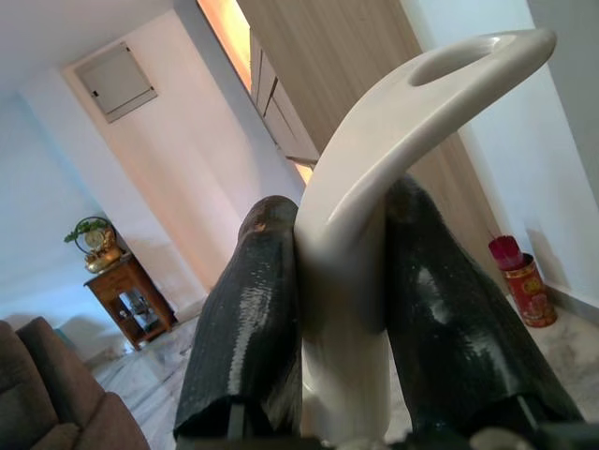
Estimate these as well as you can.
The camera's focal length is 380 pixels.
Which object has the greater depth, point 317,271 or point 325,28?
Point 325,28.

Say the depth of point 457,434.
Approximately 8 cm.

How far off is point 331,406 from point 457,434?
Approximately 3 cm.

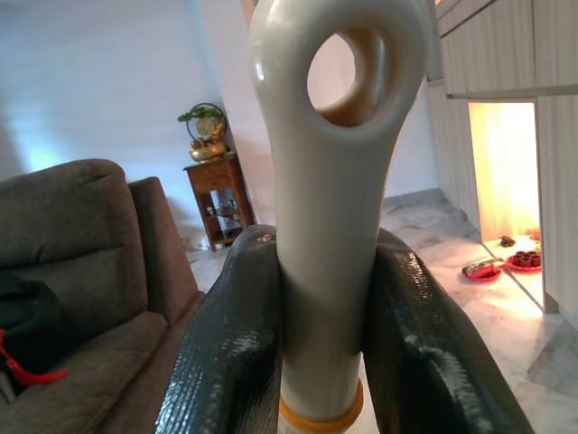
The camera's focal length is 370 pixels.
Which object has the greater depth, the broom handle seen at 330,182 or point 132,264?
Point 132,264.

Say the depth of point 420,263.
Approximately 8 cm.

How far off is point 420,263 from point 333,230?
Approximately 2 cm.

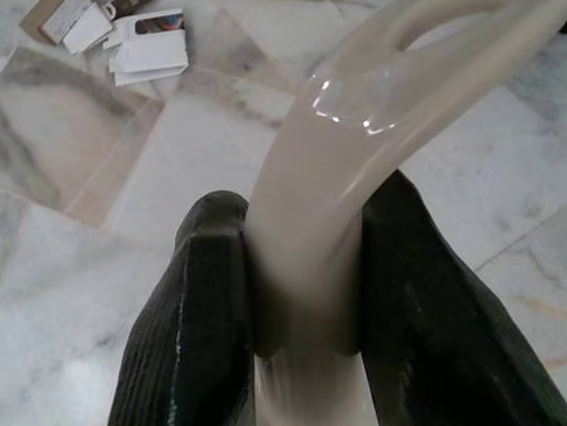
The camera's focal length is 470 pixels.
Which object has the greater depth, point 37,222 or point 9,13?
Point 9,13.

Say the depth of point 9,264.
Approximately 73 cm.

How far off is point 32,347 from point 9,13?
Approximately 63 cm.

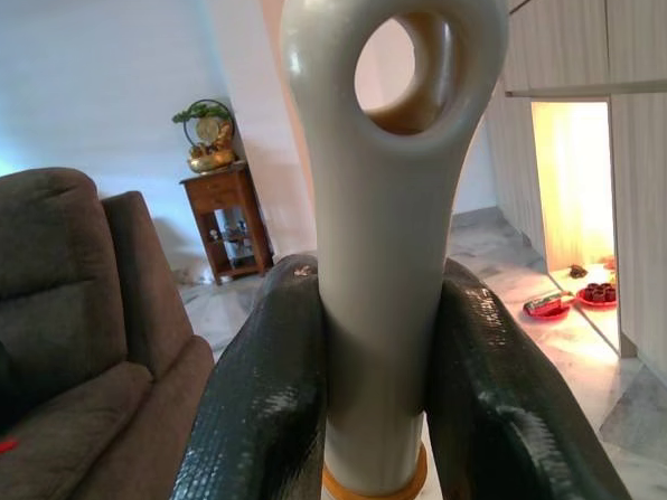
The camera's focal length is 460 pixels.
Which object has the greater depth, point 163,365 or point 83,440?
Point 163,365.

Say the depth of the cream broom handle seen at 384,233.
Approximately 6 cm.

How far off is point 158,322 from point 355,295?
Approximately 97 cm.

